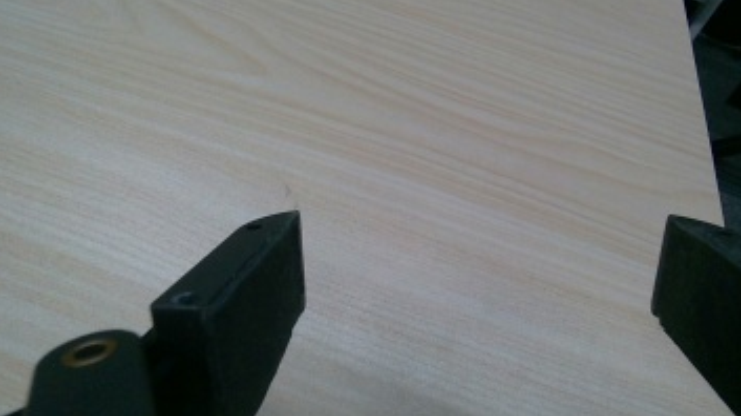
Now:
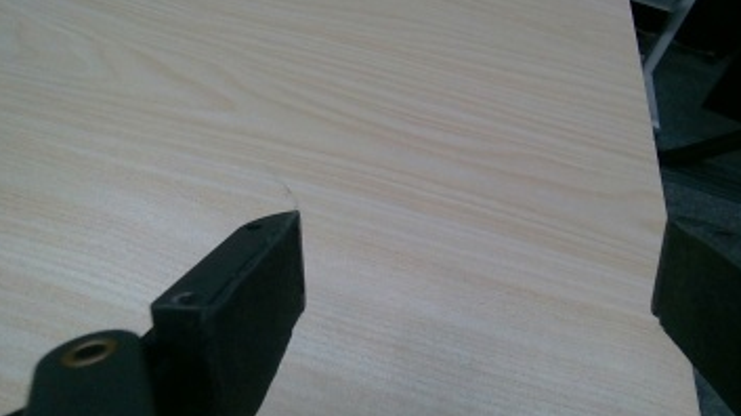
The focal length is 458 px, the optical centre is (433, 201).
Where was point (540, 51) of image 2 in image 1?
[588, 32]
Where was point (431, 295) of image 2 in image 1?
[475, 291]
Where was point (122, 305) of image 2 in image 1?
[142, 283]
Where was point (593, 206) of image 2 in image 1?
[645, 204]
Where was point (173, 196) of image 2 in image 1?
[199, 165]
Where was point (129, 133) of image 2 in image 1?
[152, 92]
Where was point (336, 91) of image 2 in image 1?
[374, 61]
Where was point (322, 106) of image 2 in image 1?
[359, 76]
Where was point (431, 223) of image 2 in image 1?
[475, 212]
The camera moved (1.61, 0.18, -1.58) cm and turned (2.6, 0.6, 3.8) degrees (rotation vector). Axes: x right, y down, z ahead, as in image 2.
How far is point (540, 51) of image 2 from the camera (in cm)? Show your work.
Same point in image 1: (588, 32)
Lens distortion: small
Corrected for the turn = (588, 32) rotated by (-2.6, -0.6, -3.8) degrees = (570, 46)
Parallax in x = 570 - 540 = 30 px
Pixels from centre = 570 - 433 = 137 px
Depth = (focal length * move right - pixels from centre * move ahead) / parallax = (458 * 1.61 - 137 * (-1.58)) / 30 = (737.38 - (-216.46)) / 30 = 953.84 / 30 = 31.8 cm
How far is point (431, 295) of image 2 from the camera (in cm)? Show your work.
Same point in image 1: (475, 291)
Lens distortion: small
Corrected for the turn = (475, 291) rotated by (-2.6, -0.6, -3.8) degrees = (477, 310)
Parallax in x = 477 - 431 = 46 px
Pixels from centre = 477 - 433 = 44 px
Depth = (focal length * move right - pixels from centre * move ahead) / parallax = (458 * 1.61 - 44 * (-1.58)) / 46 = (737.38 - (-69.52)) / 46 = 806.9 / 46 = 17.5 cm
